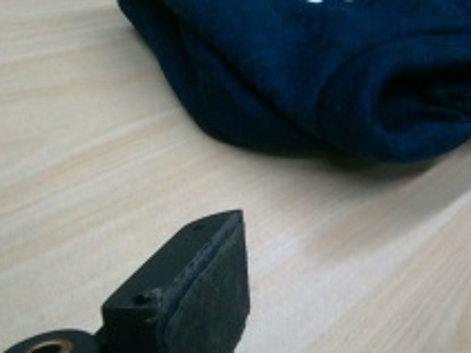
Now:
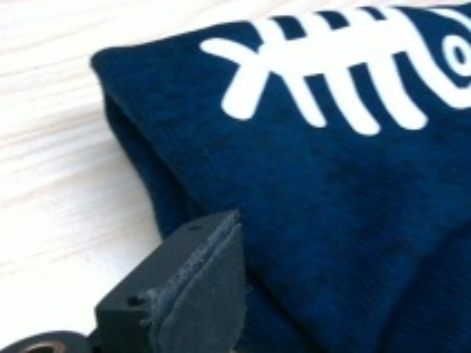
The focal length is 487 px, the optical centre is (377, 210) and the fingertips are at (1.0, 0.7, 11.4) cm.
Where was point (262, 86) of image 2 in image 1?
out of view
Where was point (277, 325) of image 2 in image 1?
[249, 101]
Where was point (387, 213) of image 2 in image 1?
[325, 32]
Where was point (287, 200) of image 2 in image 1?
[254, 22]
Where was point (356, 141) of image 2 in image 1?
[305, 4]
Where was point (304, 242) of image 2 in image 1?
[267, 45]
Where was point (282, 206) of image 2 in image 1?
[250, 23]
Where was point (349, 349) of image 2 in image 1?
[298, 105]
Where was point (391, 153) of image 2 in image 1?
[331, 8]
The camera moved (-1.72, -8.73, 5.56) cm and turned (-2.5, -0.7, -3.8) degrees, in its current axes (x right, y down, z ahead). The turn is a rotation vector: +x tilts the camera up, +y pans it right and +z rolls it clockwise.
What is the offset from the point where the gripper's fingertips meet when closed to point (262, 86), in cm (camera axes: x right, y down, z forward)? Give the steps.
In image 1: out of view, so can't triangulate
Depth by eye ≈ 16.5 cm
Right of the camera = (x − centre x) × depth ÷ focal length = (262 − 377) × 16.5 ÷ 487 = -3.9 cm
Down from the camera = (y − centre y) × depth ÷ focal length = (86 − 210) × 16.5 ÷ 487 = -4.2 cm
From the fingertips = (right, down, depth) − fingertips = (-3.9, -4.2, 16.5) − (1.0, 0.7, 11.4) = (-4.9, -4.9, 5.1) cm
Between the fingers? no
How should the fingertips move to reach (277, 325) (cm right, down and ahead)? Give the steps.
In image 1: (249, 101)
Lens distortion: small
With the camera's turn undone = (249, 101) rotated by (2.5, 0.7, 3.8) degrees = (262, 71)
Parallax in y = 71 − 325 = -254 px
Pixels from centre = 71 − 210 = -139 px
Depth = (focal length × move down − pixels from centre × move ahead) ÷ parallax = (487 × (-8.73) − (-139) × 5.56) ÷ (-254) = (-4251.51 − (-772.84)) ÷ (-254) = -3478.67 ÷ (-254) = 13.7 cm
Right of the camera = (x − centre x) × depth ÷ focal length = (277 − 377) × 13.7 ÷ 487 = -2.8 cm
Down from the camera = (y − centre y) × depth ÷ focal length = (325 − 210) × 13.7 ÷ 487 = 3.2 cm
From the fingertips = (right, down, depth) − fingertips = (-2.8, 3.2, 13.7) − (1.0, 0.7, 11.4) = (-3.8, 2.5, 2.3) cm
Between the fingers? no
